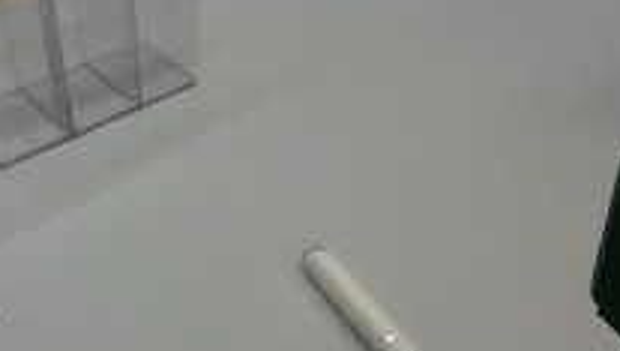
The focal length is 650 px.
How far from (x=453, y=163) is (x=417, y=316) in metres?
0.10

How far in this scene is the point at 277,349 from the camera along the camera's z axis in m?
0.24

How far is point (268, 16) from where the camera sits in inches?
17.59

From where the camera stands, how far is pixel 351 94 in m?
0.38

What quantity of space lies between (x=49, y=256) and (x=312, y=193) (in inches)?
4.82

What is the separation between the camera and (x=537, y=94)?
393 millimetres

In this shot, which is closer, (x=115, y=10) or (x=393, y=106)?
(x=115, y=10)

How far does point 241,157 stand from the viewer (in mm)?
325

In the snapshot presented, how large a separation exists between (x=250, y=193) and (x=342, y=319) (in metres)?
0.08

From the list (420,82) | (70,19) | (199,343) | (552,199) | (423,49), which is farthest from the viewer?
(423,49)

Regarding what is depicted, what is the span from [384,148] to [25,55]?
179 millimetres

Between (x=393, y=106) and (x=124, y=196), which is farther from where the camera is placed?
(x=393, y=106)

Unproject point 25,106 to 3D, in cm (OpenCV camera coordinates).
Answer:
(-13.4, -3.3, 29.5)

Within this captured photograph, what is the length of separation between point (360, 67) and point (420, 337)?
0.654ft

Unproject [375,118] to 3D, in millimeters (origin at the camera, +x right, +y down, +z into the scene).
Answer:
(35, -31, 362)

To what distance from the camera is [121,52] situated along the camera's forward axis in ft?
1.05

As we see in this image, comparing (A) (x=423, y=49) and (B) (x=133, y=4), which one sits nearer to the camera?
(B) (x=133, y=4)

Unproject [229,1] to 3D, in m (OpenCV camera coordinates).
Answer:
(-0.058, -0.122, 0.461)

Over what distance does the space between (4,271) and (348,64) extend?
0.24m

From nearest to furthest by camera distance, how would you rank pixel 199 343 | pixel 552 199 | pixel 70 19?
1. pixel 199 343
2. pixel 70 19
3. pixel 552 199

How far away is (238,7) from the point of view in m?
0.45

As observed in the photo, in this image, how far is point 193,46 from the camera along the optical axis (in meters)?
0.35

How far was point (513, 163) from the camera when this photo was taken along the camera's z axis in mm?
340
